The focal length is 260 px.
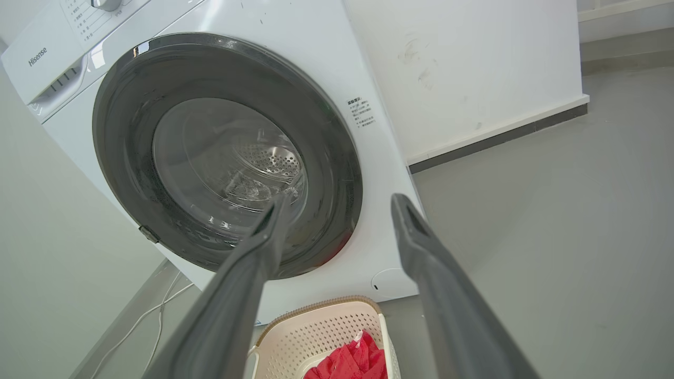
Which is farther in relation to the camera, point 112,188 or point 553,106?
point 553,106

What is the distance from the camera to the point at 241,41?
1.101ft

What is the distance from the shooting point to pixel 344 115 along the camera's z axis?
0.412 m

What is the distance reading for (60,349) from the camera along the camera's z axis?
2.951 ft

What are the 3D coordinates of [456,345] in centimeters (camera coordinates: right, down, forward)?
(2.9, 3.7, 6.1)

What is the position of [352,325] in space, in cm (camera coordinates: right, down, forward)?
(4.2, 31.6, 60.2)

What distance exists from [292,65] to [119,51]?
27.1cm

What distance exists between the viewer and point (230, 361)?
0.197ft

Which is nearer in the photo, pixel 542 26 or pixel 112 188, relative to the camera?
pixel 112 188

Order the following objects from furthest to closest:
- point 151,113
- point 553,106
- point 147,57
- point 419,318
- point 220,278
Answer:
point 553,106, point 419,318, point 151,113, point 147,57, point 220,278

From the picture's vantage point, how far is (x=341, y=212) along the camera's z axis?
1.523 feet

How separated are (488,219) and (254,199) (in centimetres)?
65.5

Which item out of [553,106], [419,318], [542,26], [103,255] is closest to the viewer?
[419,318]

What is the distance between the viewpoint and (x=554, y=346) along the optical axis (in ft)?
1.520

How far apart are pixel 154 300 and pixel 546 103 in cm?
185.4

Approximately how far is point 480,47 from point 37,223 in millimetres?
1721

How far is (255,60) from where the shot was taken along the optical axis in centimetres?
34.0

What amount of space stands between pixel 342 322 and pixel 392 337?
0.126 meters

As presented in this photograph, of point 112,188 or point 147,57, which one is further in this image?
point 112,188

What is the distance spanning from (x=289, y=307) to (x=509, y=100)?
100.6 centimetres

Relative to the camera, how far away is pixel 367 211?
20.03 inches

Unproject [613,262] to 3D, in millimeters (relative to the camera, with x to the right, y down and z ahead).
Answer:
(590, 156, 524)

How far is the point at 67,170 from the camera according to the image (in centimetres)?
107.4
